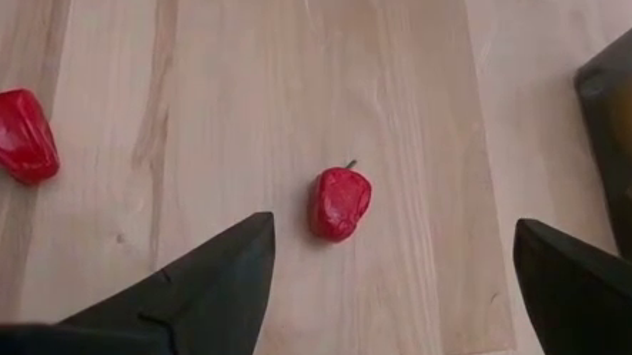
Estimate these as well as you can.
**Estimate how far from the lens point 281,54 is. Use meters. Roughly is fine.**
0.25 meters

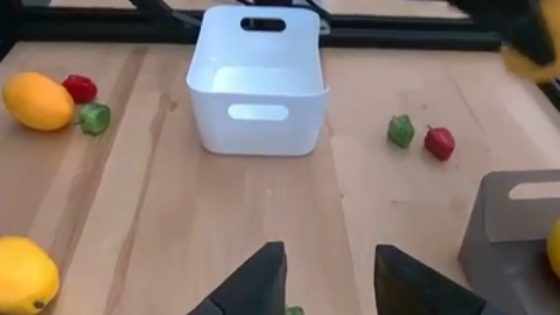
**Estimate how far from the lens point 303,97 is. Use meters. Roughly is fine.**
0.42 meters

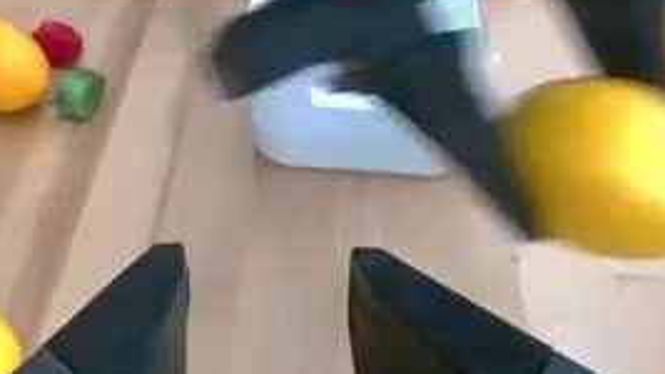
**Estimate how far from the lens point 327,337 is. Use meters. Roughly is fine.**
0.40 meters

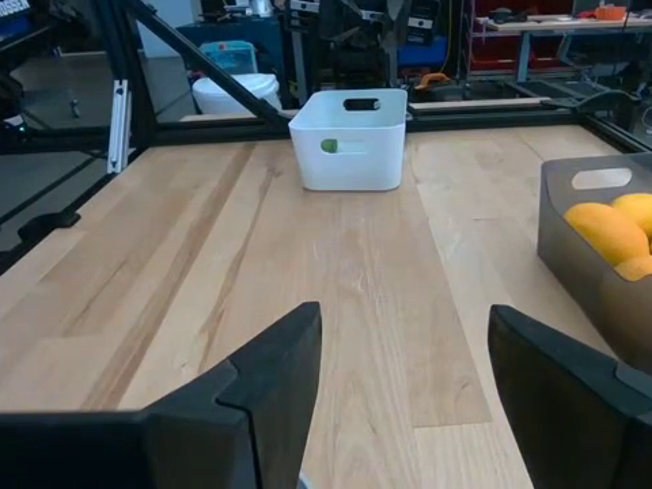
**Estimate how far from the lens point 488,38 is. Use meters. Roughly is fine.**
3.42 meters

